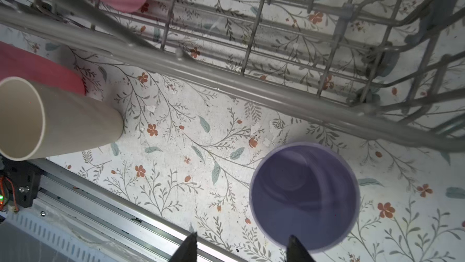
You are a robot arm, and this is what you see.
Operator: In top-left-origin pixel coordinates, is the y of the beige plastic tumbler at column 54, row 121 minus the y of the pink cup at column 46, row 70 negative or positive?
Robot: positive
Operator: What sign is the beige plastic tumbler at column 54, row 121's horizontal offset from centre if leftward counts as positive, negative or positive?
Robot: positive
